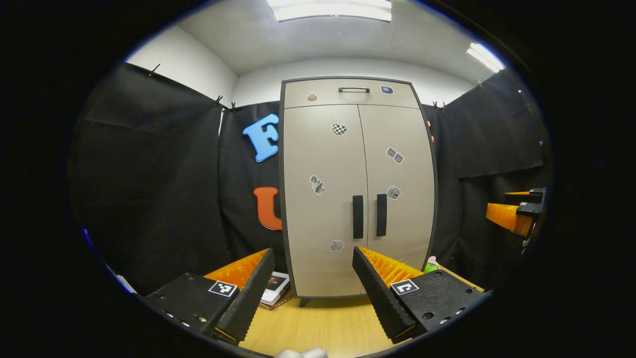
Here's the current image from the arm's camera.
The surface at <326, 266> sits 431 millimeters from the camera.
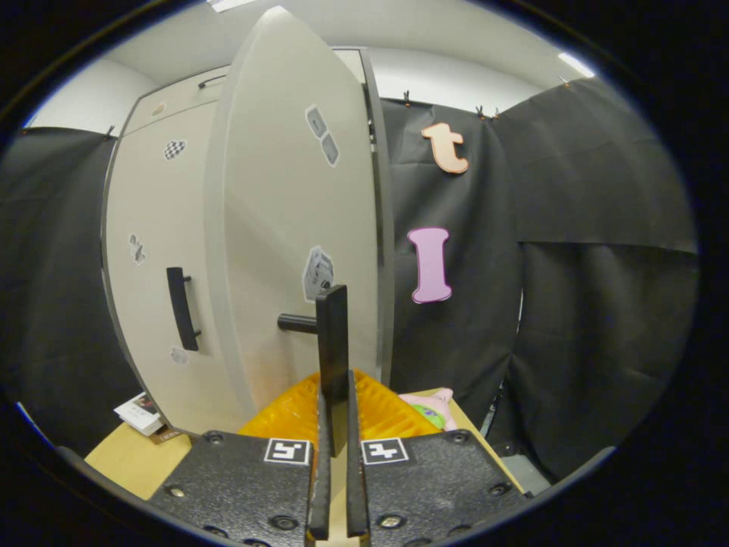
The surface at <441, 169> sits 854 millimeters from the camera.
